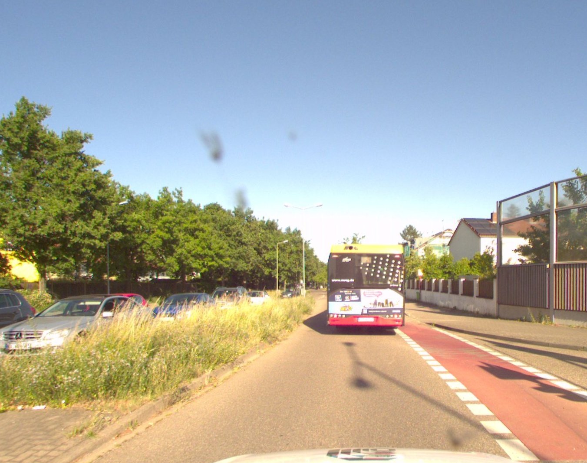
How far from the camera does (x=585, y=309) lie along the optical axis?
13.4m

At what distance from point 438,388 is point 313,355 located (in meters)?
4.05

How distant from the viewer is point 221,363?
313 inches

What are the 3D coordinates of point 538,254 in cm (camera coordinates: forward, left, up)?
(1607, -1008, -89)

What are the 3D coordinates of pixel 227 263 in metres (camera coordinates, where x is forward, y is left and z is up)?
(59.29, 8.55, -4.55)

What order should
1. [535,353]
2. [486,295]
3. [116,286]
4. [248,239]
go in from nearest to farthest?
[535,353]
[486,295]
[116,286]
[248,239]

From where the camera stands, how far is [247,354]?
9.40m

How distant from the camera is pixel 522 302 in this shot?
1659 centimetres

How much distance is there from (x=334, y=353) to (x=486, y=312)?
45.1ft

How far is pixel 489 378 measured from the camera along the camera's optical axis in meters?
6.67

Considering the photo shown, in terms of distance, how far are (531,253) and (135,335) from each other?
51.2 ft

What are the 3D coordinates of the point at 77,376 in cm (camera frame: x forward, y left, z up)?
(570, 274, -187)

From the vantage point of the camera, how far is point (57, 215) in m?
28.8

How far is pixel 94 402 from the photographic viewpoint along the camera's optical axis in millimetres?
5474

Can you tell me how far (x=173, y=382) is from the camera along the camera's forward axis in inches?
241

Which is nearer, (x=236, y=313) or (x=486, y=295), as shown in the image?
(x=236, y=313)

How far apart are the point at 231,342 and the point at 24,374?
3.29m

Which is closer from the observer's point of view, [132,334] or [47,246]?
[132,334]

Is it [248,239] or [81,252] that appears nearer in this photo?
[81,252]

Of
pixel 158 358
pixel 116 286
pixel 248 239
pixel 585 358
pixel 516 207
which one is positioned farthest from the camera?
pixel 248 239

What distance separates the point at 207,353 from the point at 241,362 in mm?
1753

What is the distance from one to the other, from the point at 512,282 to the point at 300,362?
1294cm

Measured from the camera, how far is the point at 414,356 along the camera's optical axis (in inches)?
365
